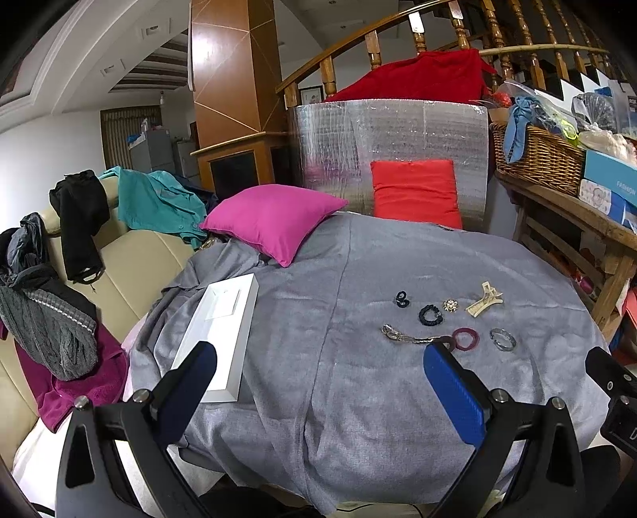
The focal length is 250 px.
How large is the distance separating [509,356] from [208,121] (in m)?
1.438

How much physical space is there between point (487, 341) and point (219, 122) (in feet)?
4.351

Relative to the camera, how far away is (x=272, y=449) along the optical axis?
296mm

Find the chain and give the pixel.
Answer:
(414, 339)

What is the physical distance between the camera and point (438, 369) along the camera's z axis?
9.5cm

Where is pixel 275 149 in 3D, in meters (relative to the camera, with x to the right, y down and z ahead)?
(-0.207, -0.600, 1.067)

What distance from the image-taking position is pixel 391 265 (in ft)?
2.256

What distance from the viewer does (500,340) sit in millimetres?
365

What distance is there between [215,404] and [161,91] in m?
5.164

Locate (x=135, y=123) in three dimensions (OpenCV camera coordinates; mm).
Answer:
(-3517, -2893, 3031)

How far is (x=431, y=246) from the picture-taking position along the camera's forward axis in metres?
0.761

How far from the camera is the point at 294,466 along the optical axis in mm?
271

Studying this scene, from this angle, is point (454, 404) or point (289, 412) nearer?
point (454, 404)

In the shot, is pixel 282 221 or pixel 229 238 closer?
pixel 282 221

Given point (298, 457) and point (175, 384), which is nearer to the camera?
point (175, 384)

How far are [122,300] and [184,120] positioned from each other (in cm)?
564.4

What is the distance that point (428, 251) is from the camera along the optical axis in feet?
2.392

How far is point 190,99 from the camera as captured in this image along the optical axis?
373.5 cm
